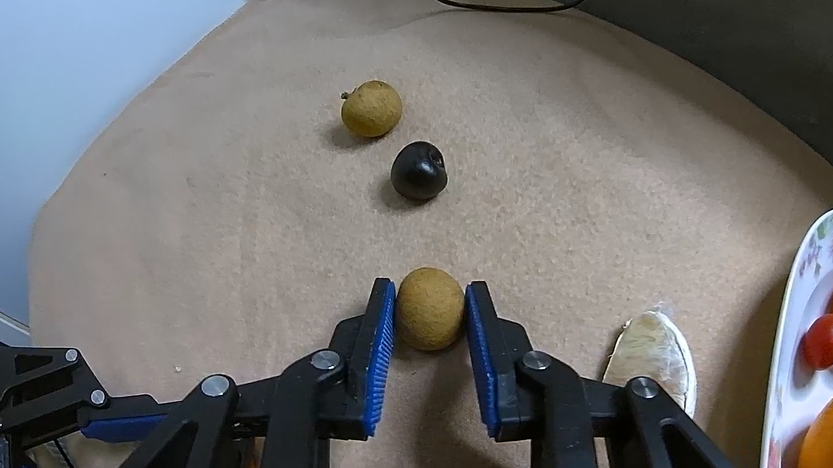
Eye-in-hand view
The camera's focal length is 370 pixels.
The real width of the dark purple-black fruit at (418, 169) is roughly 24 mm.
From the camera's viewpoint, the closer of the tan-yellow longan at (430, 316) and the dark purple-black fruit at (418, 169) is the tan-yellow longan.
